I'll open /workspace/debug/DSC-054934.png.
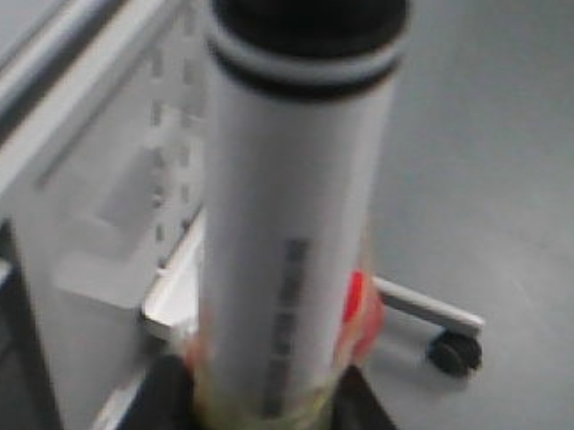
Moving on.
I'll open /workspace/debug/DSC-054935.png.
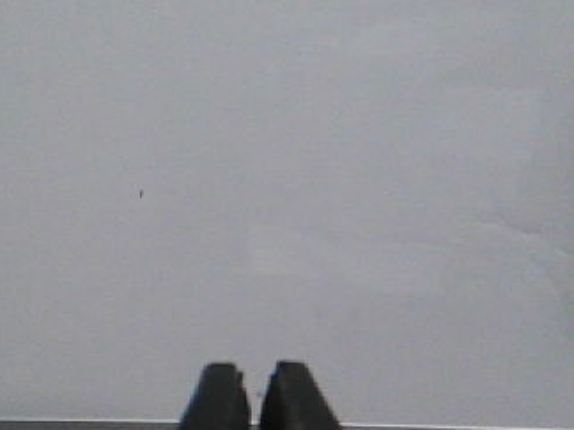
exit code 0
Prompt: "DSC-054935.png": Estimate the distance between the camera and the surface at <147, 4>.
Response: Approximately 25.1 centimeters.

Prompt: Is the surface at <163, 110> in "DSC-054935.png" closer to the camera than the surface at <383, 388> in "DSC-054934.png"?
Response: Yes.

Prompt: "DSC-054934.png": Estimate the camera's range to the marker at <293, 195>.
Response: Approximately 6.9 centimeters.

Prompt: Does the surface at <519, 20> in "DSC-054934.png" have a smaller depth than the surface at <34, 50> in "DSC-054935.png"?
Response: No.

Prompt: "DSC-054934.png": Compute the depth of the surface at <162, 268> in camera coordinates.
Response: Approximately 67.3 centimeters.

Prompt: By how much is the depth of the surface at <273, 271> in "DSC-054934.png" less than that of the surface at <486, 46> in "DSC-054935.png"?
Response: 18.8 centimeters.

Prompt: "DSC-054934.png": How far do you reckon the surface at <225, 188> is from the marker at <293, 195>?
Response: Approximately 0.6 centimeters.

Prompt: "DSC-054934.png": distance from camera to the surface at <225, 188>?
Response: Approximately 7.1 centimeters.

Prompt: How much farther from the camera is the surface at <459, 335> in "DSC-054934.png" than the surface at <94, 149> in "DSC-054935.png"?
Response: 94.6 centimeters.

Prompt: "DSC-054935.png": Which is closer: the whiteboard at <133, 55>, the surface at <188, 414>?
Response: The surface at <188, 414>.

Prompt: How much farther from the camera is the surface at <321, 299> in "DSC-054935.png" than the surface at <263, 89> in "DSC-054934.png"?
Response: 23.0 centimeters.

